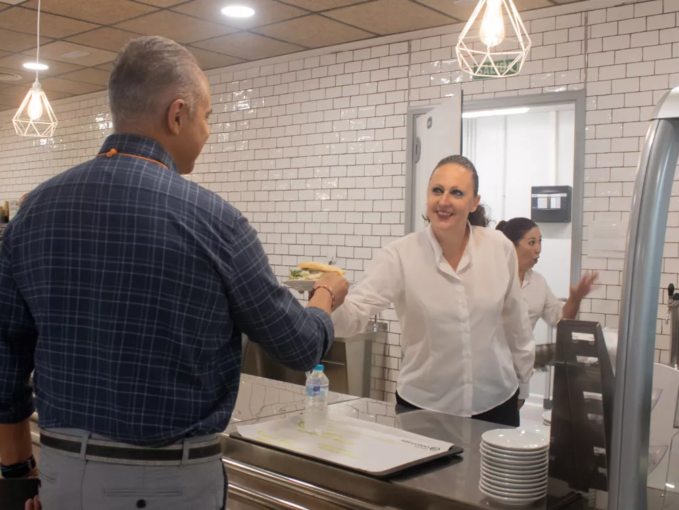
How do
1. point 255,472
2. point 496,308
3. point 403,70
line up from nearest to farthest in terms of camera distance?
point 255,472
point 496,308
point 403,70

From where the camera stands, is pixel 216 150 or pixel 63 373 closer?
pixel 63 373

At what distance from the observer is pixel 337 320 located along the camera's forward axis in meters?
2.47

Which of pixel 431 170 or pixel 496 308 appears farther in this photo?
pixel 431 170

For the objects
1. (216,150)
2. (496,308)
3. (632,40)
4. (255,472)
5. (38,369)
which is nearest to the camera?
(38,369)

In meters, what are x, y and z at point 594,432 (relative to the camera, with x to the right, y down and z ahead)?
(0.47, 0.33, 1.33)

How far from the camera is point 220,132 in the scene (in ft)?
21.4

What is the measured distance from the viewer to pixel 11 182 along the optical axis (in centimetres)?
879

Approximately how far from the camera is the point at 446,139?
4.53 meters

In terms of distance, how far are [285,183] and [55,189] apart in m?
4.70

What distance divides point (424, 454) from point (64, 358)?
0.88m

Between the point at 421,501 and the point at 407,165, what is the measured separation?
12.8 feet

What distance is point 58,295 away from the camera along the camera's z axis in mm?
1363

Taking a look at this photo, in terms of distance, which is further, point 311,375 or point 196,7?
point 196,7

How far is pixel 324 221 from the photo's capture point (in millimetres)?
5765

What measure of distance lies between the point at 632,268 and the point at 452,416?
1.27 metres

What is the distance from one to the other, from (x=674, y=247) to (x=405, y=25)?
232cm

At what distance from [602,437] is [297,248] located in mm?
4726

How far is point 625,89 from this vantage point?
4.30m

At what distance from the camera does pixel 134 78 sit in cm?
141

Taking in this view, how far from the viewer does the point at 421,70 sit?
5.18 m

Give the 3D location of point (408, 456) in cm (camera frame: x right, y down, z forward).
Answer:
(17, 49, 173)

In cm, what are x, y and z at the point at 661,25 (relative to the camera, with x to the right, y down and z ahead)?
(186, -132, 417)
